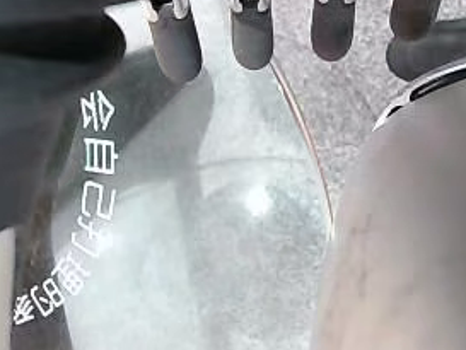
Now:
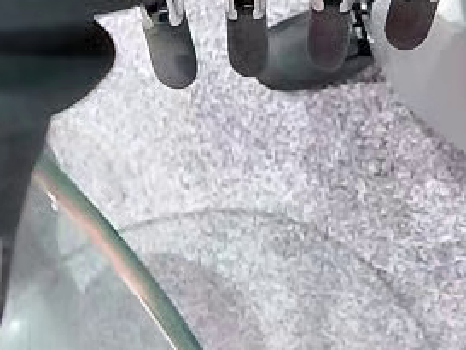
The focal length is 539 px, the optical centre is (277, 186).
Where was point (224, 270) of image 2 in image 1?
[315, 214]
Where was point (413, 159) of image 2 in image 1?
out of view
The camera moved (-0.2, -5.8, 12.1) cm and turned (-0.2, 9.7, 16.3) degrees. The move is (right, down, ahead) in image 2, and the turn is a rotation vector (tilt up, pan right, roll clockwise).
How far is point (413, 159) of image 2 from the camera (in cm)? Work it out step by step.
Same point in image 1: out of view, so can't triangulate
Depth ≈ 55.5 cm
